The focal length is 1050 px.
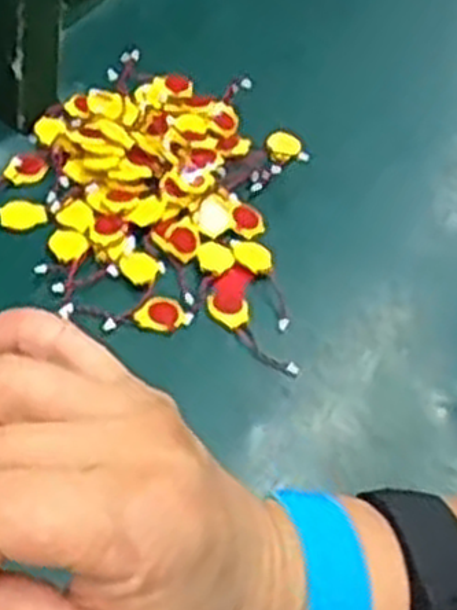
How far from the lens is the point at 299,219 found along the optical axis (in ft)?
1.944

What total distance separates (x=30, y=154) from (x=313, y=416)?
220mm

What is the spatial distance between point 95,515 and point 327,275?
331 millimetres

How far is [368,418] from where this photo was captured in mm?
501

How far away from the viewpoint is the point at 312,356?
1.720ft

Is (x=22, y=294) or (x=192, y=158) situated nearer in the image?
(x=22, y=294)

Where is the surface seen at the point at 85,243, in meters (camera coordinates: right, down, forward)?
(-0.074, -0.032, 0.540)

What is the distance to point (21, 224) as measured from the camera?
21.64 inches

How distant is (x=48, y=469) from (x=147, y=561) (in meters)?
0.034

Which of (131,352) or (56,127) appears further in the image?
(56,127)

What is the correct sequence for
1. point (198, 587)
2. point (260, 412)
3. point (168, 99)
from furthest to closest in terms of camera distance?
point (168, 99), point (260, 412), point (198, 587)

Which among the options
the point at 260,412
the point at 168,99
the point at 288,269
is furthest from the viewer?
the point at 168,99

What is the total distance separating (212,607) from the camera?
0.272 metres

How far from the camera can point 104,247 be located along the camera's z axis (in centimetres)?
54.1

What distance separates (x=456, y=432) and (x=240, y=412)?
102mm

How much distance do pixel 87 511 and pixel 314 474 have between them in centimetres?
23.1

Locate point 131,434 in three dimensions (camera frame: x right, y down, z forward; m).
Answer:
(-0.026, 0.034, 0.276)

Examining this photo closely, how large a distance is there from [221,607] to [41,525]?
5.5 cm

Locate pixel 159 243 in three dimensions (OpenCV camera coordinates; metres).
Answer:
(-0.036, -0.032, 0.551)

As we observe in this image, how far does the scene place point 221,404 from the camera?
0.488m

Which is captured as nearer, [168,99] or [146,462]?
[146,462]

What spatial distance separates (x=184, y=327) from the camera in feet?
1.707

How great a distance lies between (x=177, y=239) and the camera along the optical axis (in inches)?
21.83
